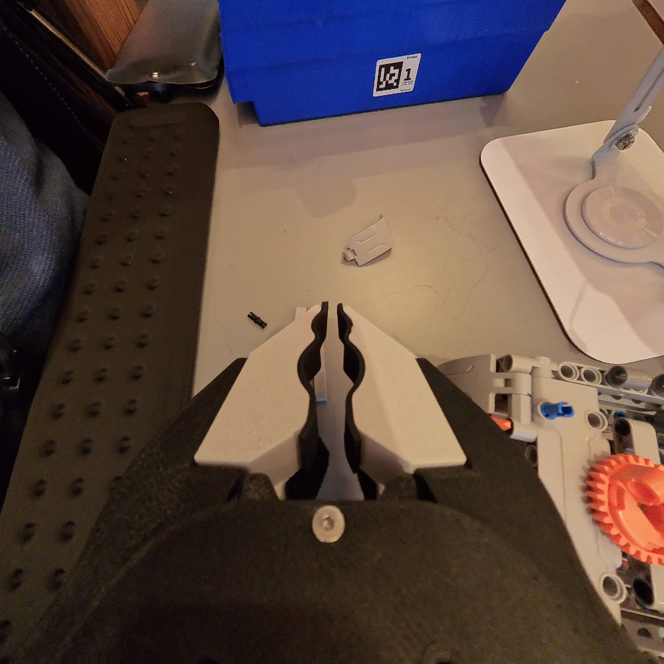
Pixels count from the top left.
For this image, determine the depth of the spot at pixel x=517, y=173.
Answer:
257 millimetres
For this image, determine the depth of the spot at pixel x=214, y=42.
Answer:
303 millimetres
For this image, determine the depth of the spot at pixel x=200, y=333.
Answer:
213 millimetres
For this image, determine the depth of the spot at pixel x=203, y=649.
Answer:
37 millimetres
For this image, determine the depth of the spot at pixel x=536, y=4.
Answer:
225 millimetres
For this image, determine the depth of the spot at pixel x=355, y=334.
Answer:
107 millimetres
